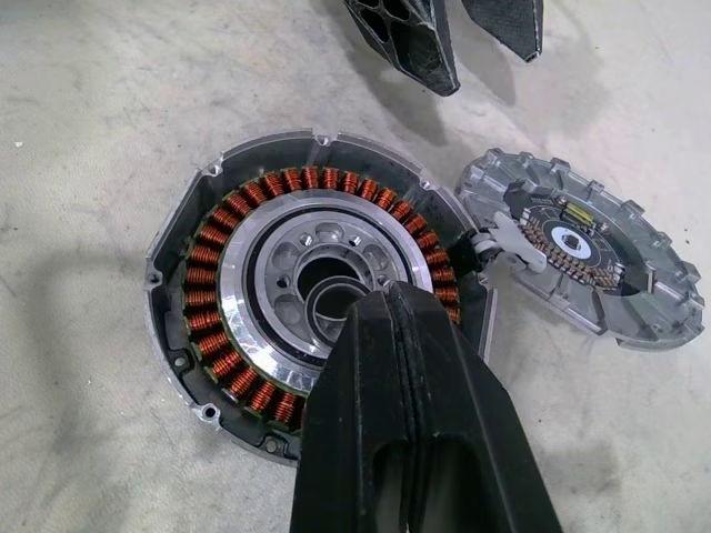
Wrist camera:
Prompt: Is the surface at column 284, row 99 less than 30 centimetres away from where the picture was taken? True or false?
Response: True.

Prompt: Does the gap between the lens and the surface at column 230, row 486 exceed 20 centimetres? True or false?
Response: False.

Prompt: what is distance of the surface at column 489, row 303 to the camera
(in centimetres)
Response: About 11.9 centimetres from the camera.

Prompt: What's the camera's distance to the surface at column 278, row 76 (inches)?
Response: Roughly 6.6 inches.

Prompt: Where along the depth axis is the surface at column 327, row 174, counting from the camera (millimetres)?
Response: It's roughly 130 millimetres from the lens.

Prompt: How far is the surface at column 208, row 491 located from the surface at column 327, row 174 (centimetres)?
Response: Approximately 9.2 centimetres.

